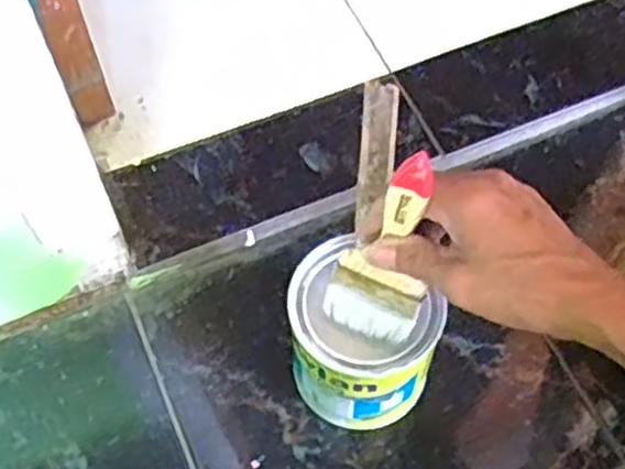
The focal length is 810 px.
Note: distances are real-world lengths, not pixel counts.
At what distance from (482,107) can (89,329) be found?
0.420 metres

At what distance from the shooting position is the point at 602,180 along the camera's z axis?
29.95 inches

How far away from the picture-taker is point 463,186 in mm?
416

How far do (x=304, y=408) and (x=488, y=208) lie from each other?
0.290 meters

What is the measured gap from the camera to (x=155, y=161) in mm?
728

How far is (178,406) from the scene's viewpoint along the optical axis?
641mm

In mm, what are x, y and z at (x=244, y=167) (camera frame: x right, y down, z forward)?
(-61, -60, 736)

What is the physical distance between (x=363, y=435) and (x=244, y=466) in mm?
94

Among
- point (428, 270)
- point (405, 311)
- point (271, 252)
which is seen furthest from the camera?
point (271, 252)

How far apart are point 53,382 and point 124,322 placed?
0.238 feet

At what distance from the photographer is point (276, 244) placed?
71.4cm

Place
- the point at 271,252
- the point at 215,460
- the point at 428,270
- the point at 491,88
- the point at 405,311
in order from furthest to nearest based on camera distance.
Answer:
the point at 491,88 → the point at 271,252 → the point at 215,460 → the point at 405,311 → the point at 428,270

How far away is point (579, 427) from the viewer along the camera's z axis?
24.82 inches

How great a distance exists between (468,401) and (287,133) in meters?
0.286

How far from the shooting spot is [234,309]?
67.9 cm

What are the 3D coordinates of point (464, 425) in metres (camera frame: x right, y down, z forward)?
(0.119, 0.149, 0.629)

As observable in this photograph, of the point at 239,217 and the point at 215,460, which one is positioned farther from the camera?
the point at 239,217

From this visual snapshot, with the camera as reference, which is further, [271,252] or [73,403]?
[271,252]

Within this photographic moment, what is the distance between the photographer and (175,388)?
64.8 centimetres

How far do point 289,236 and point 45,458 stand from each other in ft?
0.879

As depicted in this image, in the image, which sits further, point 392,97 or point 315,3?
point 315,3

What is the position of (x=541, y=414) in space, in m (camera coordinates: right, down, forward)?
(0.182, 0.143, 0.636)

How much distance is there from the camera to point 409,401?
1.972ft
